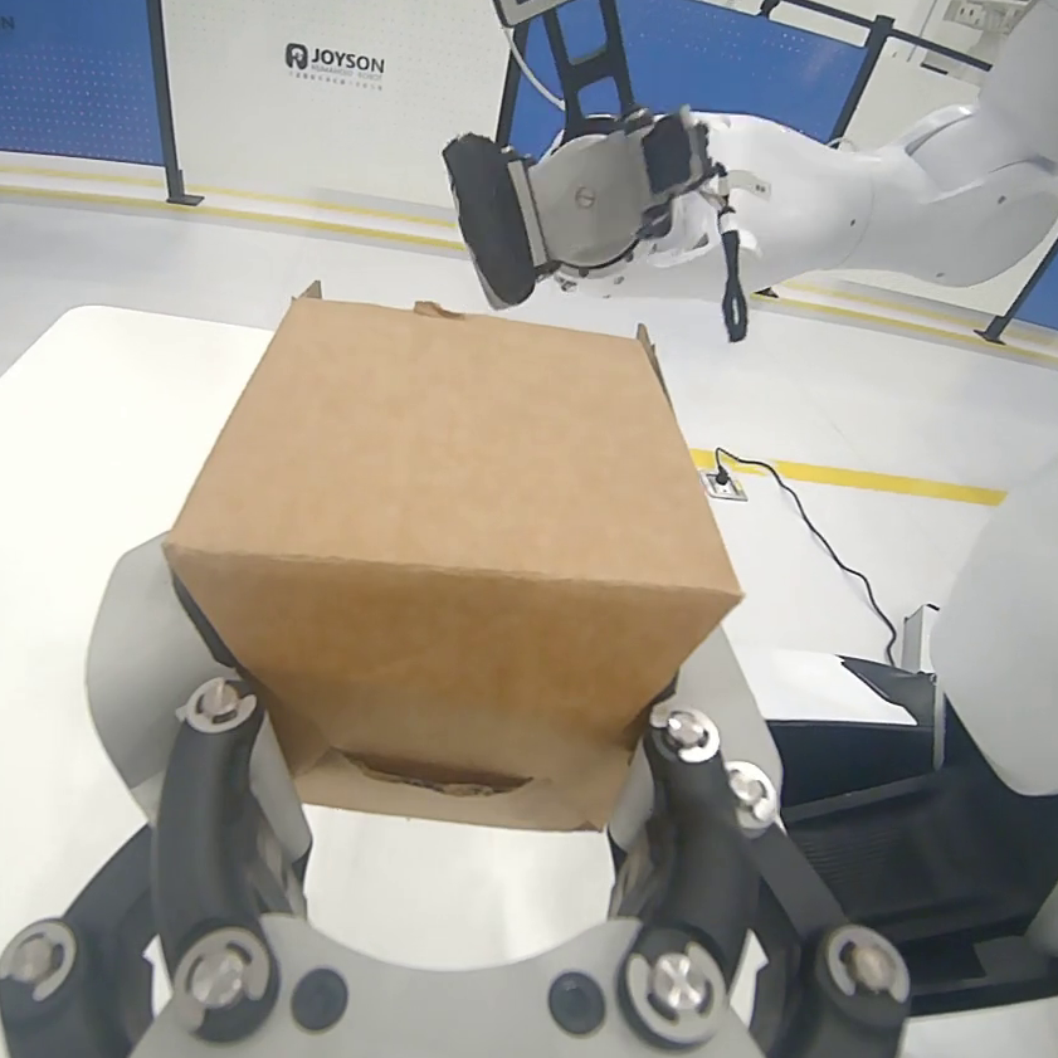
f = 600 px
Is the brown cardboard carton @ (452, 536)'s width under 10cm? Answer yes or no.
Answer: Yes
